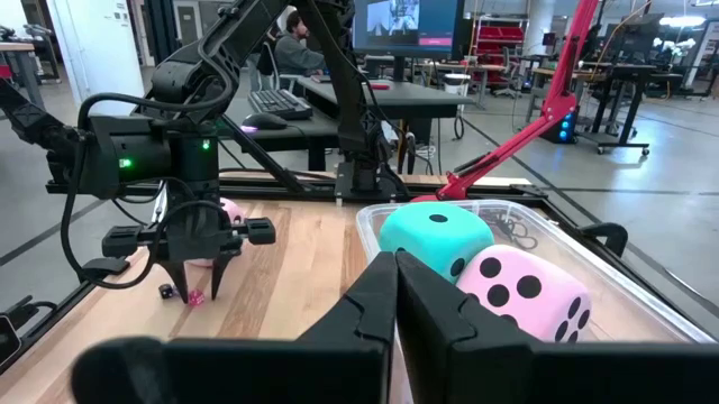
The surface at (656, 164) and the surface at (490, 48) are 8.5 ft apart.
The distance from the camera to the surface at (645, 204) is 9.5 ft.
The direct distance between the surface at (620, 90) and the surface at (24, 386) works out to 16.1 ft.
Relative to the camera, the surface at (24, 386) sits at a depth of 1.1 ft.
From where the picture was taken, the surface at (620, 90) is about 12.8 ft away.
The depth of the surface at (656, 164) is 12.6 ft.
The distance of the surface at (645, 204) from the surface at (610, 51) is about 5.9 ft.
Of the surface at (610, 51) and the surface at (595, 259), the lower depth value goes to the surface at (595, 259).
